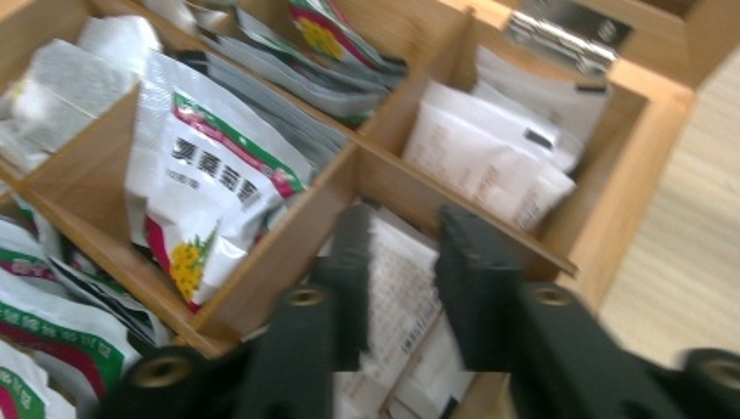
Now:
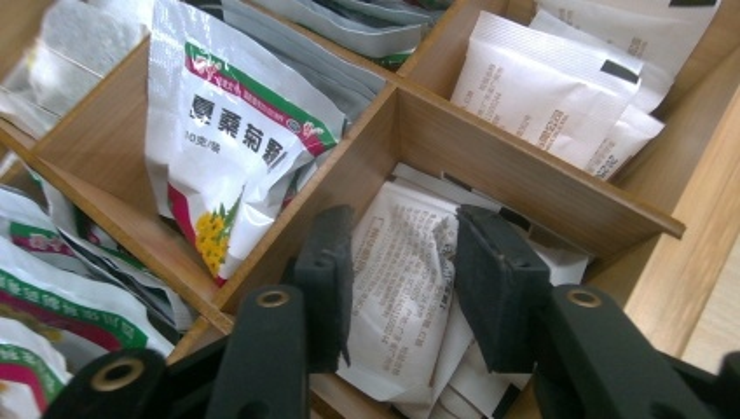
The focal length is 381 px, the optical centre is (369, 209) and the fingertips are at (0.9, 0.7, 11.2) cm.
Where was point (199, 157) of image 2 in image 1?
[178, 193]
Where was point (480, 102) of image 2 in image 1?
[429, 155]
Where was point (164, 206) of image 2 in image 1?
[139, 235]
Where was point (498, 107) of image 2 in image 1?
[444, 160]
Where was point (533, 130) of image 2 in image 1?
[472, 181]
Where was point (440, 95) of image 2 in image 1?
[393, 152]
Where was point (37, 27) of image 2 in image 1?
[26, 64]
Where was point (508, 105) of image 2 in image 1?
[452, 159]
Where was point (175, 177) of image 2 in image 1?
[153, 209]
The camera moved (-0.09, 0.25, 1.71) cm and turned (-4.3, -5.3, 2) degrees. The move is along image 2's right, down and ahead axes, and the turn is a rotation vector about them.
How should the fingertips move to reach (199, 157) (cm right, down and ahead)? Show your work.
Same point in image 1: (178, 193)
Lens distortion: small
Corrected for the turn = (178, 193) rotated by (4.3, 5.3, -2) degrees = (219, 171)
Parallax in x = 219 − 199 = 20 px
Pixels from centre = 219 − 369 = -150 px
Depth = (focal length × move right − pixels from centre × move ahead) ÷ parallax = (381 × (-0.09) − (-150) × 1.71) ÷ 20 = (-34.29 − (-256.5)) ÷ 20 = 222.21 ÷ 20 = 11.1 cm
Right of the camera = (x − centre x) × depth ÷ focal length = (199 − 369) × 11.1 ÷ 381 = -5.0 cm
Down from the camera = (y − centre y) × depth ÷ focal length = (157 − 209) × 11.1 ÷ 381 = -1.5 cm
Offset = (right, down, depth) − fingertips = (-5.0, -1.5, 11.1) − (0.9, 0.7, 11.2) = (-5.9, -2.2, -0.1) cm
If I closed now, would that point be between the fingertips? no
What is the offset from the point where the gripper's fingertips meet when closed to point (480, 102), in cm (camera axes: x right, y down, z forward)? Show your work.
Same point in image 1: (429, 155)
Lens distortion: small
Corrected for the turn = (429, 155) rotated by (4.3, 5.3, -2) degrees = (464, 121)
Parallax in y = 121 − 102 = 19 px
Pixels from centre = 121 − 209 = -88 px
Depth = (focal length × move down − pixels from centre × move ahead) ÷ parallax = (381 × 0.25 − (-88) × 1.71) ÷ 19 = (95.25 − (-150.48)) ÷ 19 = 245.73 ÷ 19 = 12.9 cm
Right of the camera = (x − centre x) × depth ÷ focal length = (480 − 369) × 12.9 ÷ 381 = 3.8 cm
Down from the camera = (y − centre y) × depth ÷ focal length = (102 − 209) × 12.9 ÷ 381 = -3.6 cm
Offset = (right, down, depth) − fingertips = (3.8, -3.6, 12.9) − (0.9, 0.7, 11.2) = (2.9, -4.3, 1.7) cm
If I closed now, would that point be between the fingertips? no
